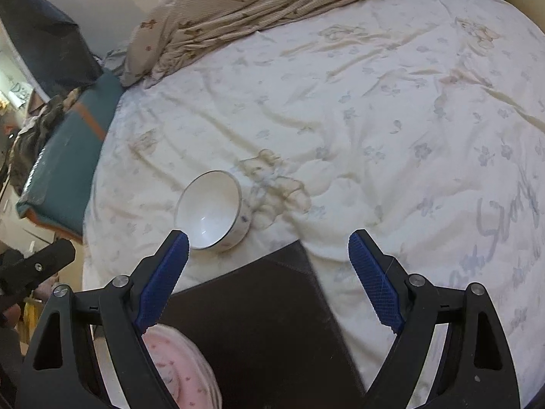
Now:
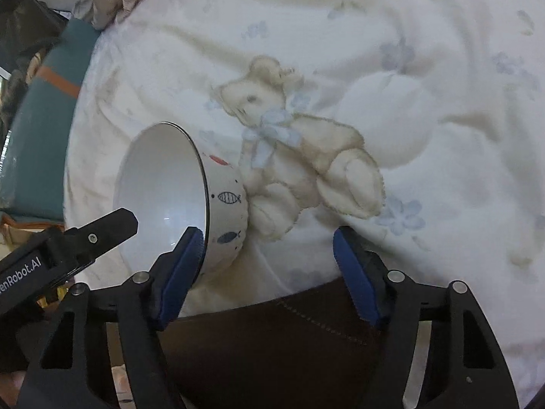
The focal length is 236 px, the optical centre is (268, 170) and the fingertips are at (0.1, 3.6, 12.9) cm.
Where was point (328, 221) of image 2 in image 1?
[287, 219]
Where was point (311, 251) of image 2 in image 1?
[280, 232]
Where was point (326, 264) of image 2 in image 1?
[288, 236]
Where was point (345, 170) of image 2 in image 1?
[295, 196]
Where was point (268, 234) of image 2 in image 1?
[260, 227]
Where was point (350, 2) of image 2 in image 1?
[308, 127]
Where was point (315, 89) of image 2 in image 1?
[287, 165]
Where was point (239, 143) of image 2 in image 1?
[249, 188]
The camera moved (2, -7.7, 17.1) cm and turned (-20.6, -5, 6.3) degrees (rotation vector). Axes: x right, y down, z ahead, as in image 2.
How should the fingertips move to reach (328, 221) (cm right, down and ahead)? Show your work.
Match in image 1: (287, 219)
Lens distortion: small
Corrected for the turn = (287, 219) rotated by (20.6, 5, -6.3) degrees = (308, 130)
Shift in y = 130 - 221 = -91 px
Pixels from centre = 130 - 170 = -40 px
Depth = (focal length * move down - pixels from centre * move ahead) / shift = (236 * (-7.7) - (-40) * 17.1) / (-91) = (-1817.2 - (-684)) / (-91) = -1133.2 / (-91) = 12.5 cm
Right of the camera ~ 3.3 cm
Down from the camera ~ 2.8 cm
Offset = (right, down, depth) - fingertips = (3.3, 2.8, 12.5) - (0.1, 3.6, 12.9) = (3.2, -0.8, -0.4) cm
Would the fingertips close on that exact spot? maybe
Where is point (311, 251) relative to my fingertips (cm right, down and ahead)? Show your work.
Match in image 1: (280, 232)
Lens distortion: small
Corrected for the turn = (280, 232) rotated by (20.6, 5, -6.3) degrees = (302, 143)
Shift in y = 143 - 251 = -108 px
Pixels from centre = 143 - 170 = -27 px
Depth = (focal length * move down - pixels from centre * move ahead) / shift = (236 * (-7.7) - (-27) * 17.1) / (-108) = (-1817.2 - (-461.7)) / (-108) = -1355.5 / (-108) = 12.6 cm
Right of the camera ~ 2.4 cm
Down from the camera ~ 4.6 cm
Offset = (right, down, depth) - fingertips = (2.4, 4.6, 12.6) - (0.1, 3.6, 12.9) = (2.3, 1.0, -0.3) cm
Would the fingertips close on that exact spot? maybe
